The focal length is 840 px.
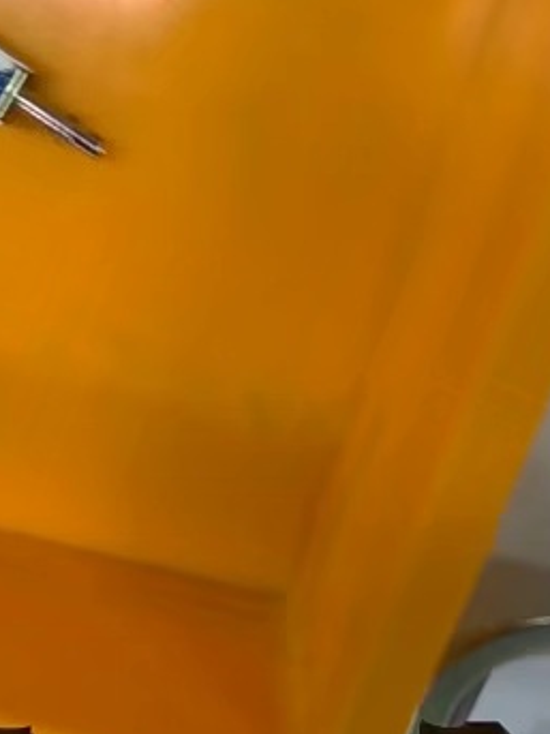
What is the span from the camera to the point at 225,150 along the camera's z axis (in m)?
0.209

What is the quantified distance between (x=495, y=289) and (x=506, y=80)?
61 millimetres

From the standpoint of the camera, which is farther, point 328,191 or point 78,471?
point 78,471

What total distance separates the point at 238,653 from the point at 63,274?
4.45 inches

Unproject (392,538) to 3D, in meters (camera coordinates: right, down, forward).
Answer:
(0.025, 0.037, 0.184)

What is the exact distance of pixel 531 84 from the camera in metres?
0.177

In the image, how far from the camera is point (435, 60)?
7.99 inches

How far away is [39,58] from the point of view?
0.654 feet

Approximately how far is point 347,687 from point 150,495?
0.083 m

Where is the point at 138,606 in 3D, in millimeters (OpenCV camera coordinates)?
(-39, 68, 237)

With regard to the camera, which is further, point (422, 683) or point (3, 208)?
point (3, 208)

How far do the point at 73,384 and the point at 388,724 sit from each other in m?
0.118

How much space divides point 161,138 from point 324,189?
0.043m

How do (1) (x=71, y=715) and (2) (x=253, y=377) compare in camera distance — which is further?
(2) (x=253, y=377)

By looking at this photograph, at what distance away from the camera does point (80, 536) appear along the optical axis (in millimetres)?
248

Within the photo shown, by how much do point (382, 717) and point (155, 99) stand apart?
0.506 feet

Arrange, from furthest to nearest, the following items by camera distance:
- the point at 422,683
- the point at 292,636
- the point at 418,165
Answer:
1. the point at 292,636
2. the point at 418,165
3. the point at 422,683

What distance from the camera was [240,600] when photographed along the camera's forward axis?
25.2 cm

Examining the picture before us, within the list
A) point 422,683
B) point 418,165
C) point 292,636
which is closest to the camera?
point 422,683

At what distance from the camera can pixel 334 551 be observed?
0.758 ft

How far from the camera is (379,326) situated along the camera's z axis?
22.7cm

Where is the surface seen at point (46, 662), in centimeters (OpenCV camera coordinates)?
(-5.7, 7.4, 20.8)

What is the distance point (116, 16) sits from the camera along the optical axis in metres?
0.197
